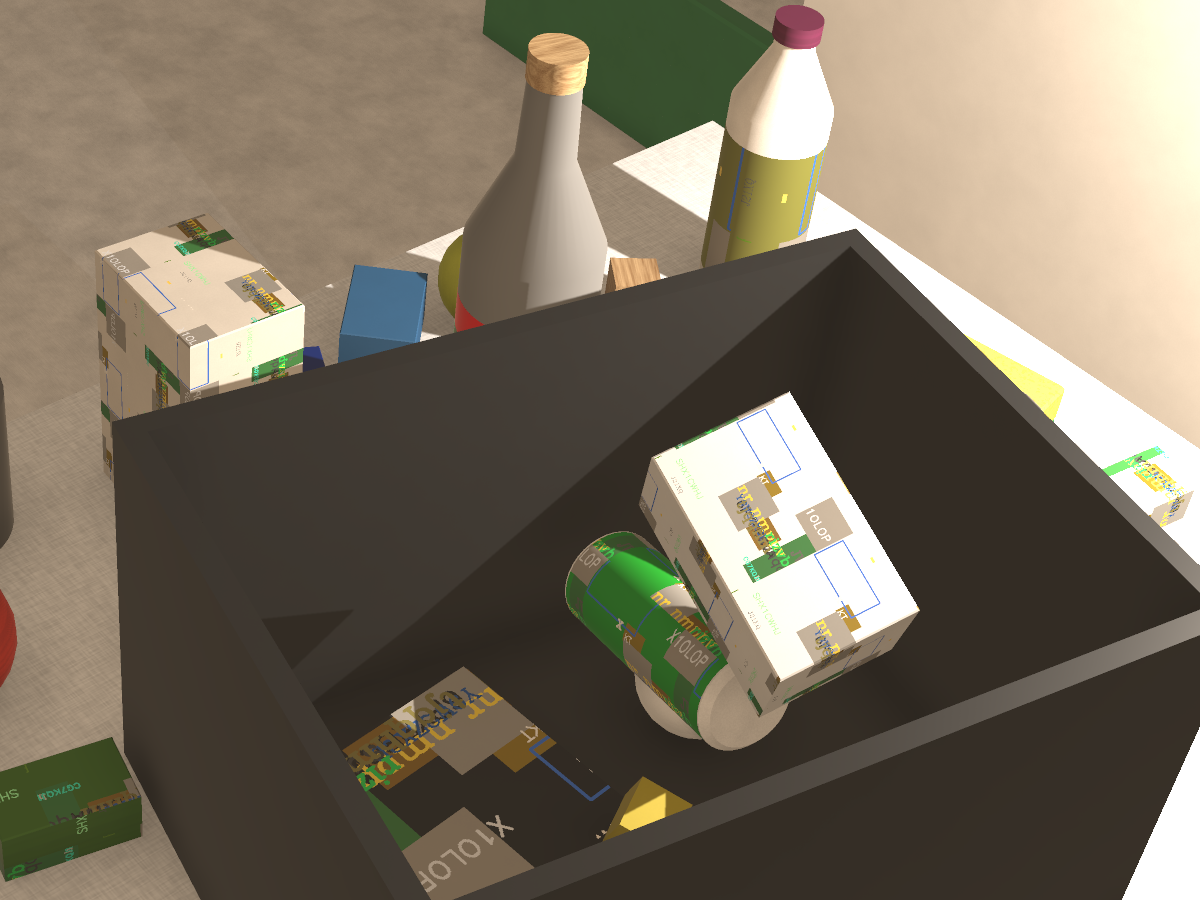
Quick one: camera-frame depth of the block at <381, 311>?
~133.1 cm
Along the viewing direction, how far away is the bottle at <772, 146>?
~134.7 cm
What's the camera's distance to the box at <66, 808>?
~102.9 cm
